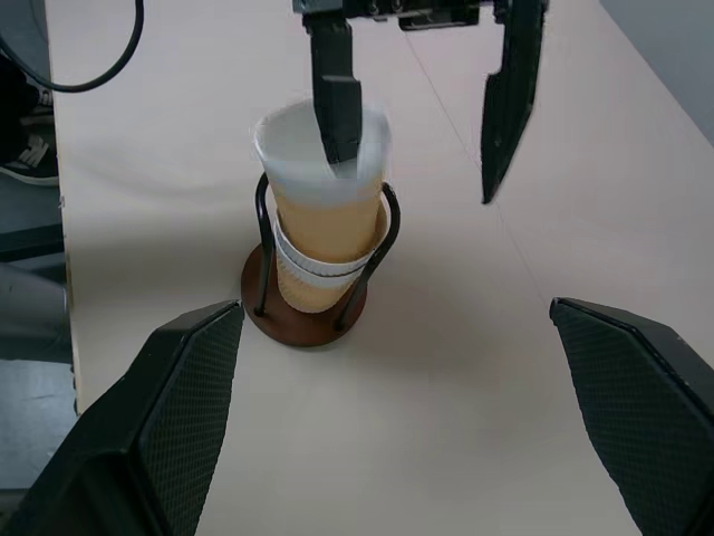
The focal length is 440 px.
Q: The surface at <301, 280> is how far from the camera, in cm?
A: 28.7 cm
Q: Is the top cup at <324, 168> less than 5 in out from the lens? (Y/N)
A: N
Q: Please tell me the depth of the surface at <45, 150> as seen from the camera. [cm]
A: 105.4 cm
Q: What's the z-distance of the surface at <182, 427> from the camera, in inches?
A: 2.7 in
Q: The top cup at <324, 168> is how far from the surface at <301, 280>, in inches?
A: 3.6 in
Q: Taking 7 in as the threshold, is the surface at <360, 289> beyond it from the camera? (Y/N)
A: Y
